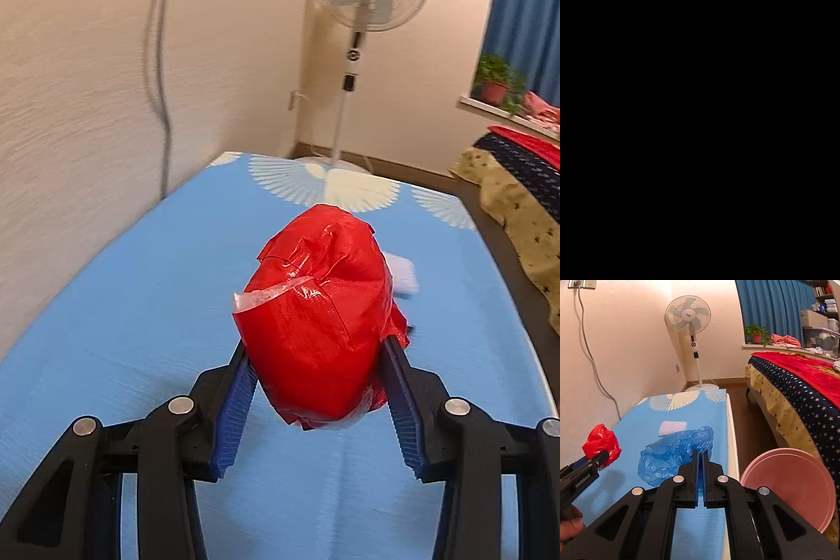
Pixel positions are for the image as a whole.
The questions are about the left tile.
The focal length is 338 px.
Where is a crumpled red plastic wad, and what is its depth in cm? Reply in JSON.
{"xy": [322, 317], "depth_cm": 10.4}
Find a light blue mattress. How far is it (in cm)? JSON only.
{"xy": [102, 366], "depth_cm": 21.1}
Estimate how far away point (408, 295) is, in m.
0.355
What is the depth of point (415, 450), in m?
0.069
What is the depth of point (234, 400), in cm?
8.6
